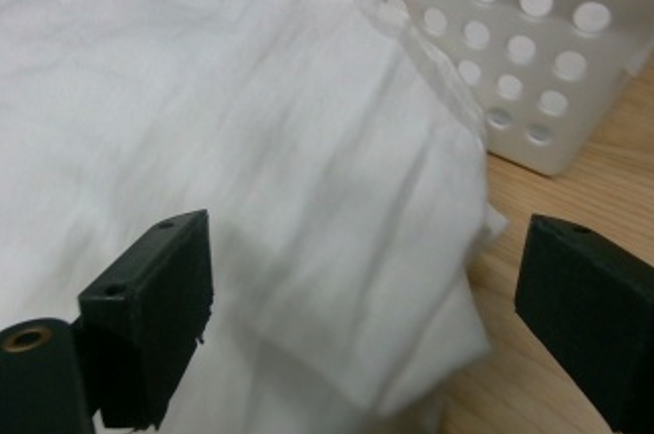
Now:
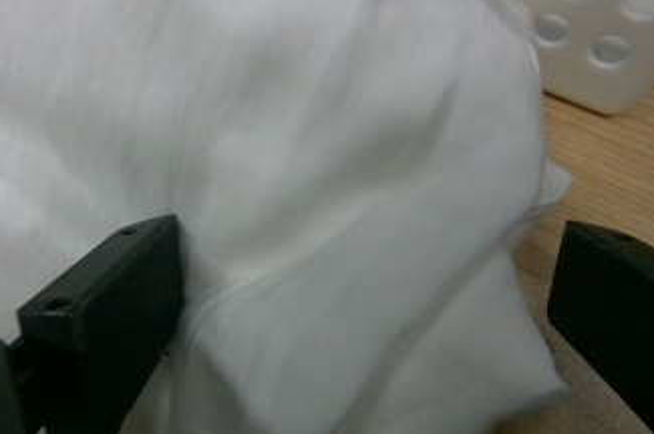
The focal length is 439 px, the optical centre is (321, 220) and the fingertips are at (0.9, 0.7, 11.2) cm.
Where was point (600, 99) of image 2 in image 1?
[542, 164]
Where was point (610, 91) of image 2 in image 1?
[548, 159]
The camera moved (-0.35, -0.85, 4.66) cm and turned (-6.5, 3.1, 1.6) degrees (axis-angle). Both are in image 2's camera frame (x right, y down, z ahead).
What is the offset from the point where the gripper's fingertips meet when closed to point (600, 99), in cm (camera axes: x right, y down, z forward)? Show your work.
Match in image 1: (542, 164)
Lens distortion: small
Without the rotation = (542, 164) rotated by (6.5, -3.1, -1.6) degrees = (515, 109)
Parallax in x = 515 - 600 = -85 px
Pixels from centre = 515 - 321 = 194 px
Depth = (focal length × move right - pixels from centre × move ahead) / parallax = (439 × (-0.35) - 194 × 4.66) / (-85) = (-153.65 - 904.04) / (-85) = -1057.69 / (-85) = 12.4 cm
Right of the camera = (x - centre x) × depth / focal length = (600 - 321) × 12.4 / 439 = 7.9 cm
Down from the camera = (y - centre y) × depth / focal length = (99 - 220) × 12.4 / 439 = -3.4 cm
Offset = (right, down, depth) - fingertips = (7.9, -3.4, 12.4) - (0.9, 0.7, 11.2) = (7.0, -4.1, 1.2) cm
Between the fingers? no
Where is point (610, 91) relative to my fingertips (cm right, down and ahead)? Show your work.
Match in image 1: (548, 159)
Lens distortion: small
Without the rotation = (548, 159) rotated by (6.5, -3.1, -1.6) degrees = (521, 103)
Parallax in x = 521 - 610 = -89 px
Pixels from centre = 521 - 321 = 200 px
Depth = (focal length × move right - pixels from centre × move ahead) / parallax = (439 × (-0.35) - 200 × 4.66) / (-89) = (-153.65 - 932) / (-89) = -1085.65 / (-89) = 12.2 cm
Right of the camera = (x - centre x) × depth / focal length = (610 - 321) × 12.2 / 439 = 8.0 cm
Down from the camera = (y - centre y) × depth / focal length = (91 - 220) × 12.2 / 439 = -3.6 cm
Offset = (right, down, depth) - fingertips = (8.0, -3.6, 12.2) - (0.9, 0.7, 11.2) = (7.1, -4.3, 1.0) cm
Between the fingers? no
